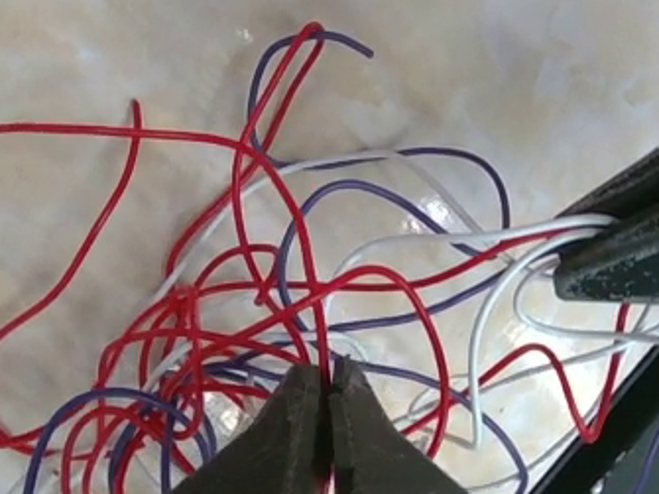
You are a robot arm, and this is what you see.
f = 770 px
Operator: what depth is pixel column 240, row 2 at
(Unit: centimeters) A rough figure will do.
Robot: It's 19cm away.
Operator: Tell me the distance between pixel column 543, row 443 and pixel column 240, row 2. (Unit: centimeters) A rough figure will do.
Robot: About 17cm apart.
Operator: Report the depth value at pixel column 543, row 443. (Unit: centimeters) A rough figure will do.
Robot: Estimated at 25cm.
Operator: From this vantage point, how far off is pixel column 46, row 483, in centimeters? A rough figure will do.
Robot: Approximately 19cm.
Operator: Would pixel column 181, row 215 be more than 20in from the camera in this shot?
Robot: No
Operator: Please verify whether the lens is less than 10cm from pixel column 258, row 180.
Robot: No
